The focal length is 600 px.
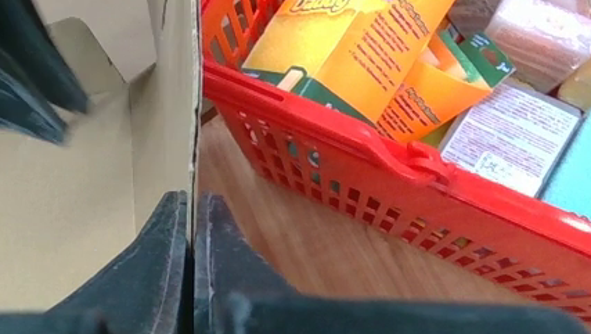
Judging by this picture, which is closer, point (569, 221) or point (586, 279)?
point (569, 221)

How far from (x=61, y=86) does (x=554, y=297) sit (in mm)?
357

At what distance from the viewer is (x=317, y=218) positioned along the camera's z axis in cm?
52.3

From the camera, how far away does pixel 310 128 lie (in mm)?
296

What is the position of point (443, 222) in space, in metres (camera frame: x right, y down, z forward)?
(0.089, 0.034, 0.392)

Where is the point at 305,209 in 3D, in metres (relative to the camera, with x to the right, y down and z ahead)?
(0.006, 0.036, 0.525)

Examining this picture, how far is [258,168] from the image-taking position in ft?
1.624

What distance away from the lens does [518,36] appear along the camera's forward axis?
461mm

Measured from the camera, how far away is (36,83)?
30.0cm

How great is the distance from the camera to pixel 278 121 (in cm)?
30.1

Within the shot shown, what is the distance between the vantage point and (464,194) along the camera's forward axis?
0.288 meters

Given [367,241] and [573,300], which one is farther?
[367,241]

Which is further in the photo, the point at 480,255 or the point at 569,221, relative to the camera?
the point at 480,255

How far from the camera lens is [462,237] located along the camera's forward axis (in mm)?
406

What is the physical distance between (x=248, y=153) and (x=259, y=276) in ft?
1.192

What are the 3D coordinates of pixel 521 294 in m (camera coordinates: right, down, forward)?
(0.172, 0.098, 0.504)

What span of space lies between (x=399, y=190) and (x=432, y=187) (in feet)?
0.257

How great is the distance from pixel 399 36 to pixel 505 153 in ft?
0.380

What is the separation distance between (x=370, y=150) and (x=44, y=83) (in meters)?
0.173

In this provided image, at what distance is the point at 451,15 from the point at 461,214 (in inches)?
8.67

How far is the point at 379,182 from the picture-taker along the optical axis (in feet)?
1.212

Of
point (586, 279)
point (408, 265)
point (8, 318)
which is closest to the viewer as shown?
point (8, 318)

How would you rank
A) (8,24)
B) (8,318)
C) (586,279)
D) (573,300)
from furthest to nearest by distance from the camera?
1. (573,300)
2. (586,279)
3. (8,24)
4. (8,318)
